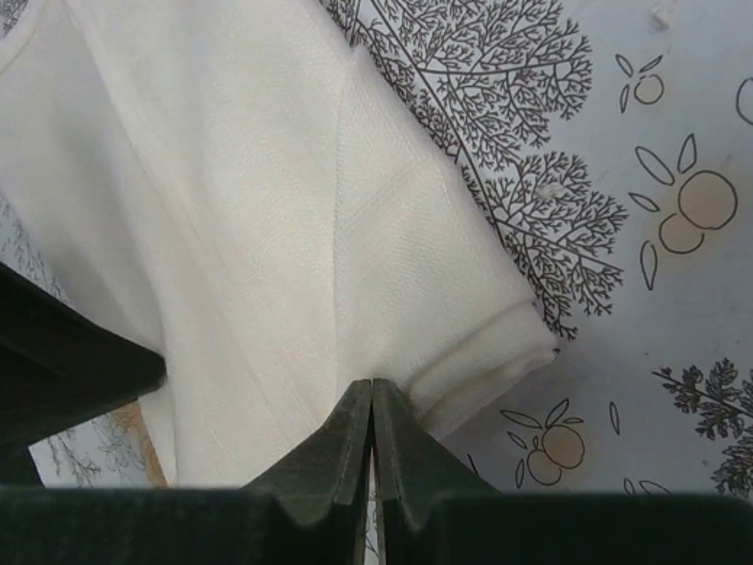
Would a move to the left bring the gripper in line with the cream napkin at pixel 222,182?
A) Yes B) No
A

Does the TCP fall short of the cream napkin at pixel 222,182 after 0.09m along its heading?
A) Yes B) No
B

